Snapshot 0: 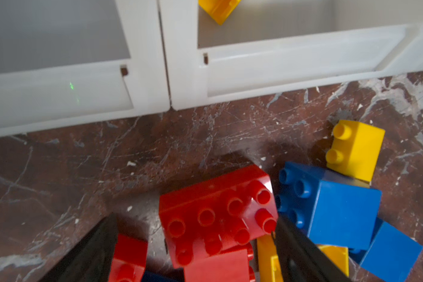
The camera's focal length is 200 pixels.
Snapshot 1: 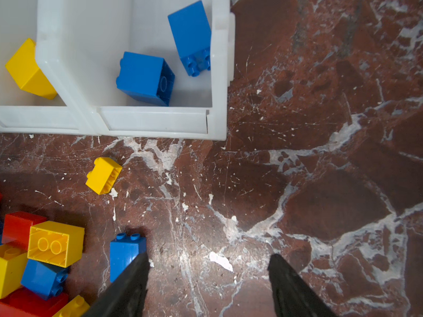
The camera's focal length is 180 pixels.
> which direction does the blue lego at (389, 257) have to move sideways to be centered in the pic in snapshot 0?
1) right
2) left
2)
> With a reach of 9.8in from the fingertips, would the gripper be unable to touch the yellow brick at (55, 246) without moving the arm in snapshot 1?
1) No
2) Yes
1)
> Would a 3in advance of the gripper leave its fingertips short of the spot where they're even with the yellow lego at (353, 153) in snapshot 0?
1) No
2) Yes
1)
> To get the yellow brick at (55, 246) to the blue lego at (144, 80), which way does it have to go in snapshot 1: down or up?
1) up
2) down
1)
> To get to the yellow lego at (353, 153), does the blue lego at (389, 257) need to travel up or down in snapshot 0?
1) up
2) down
1)
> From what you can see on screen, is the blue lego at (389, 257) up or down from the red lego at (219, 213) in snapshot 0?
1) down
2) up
1)
